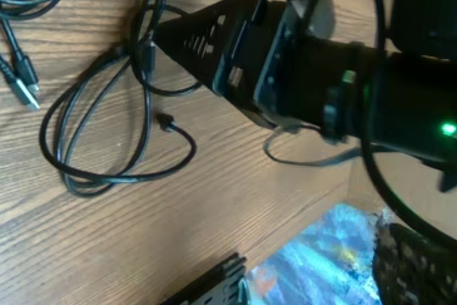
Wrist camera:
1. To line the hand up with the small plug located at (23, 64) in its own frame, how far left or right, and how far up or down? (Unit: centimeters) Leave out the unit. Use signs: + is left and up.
11.4, -3.7
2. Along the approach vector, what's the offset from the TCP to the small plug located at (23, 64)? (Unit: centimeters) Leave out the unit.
20.1
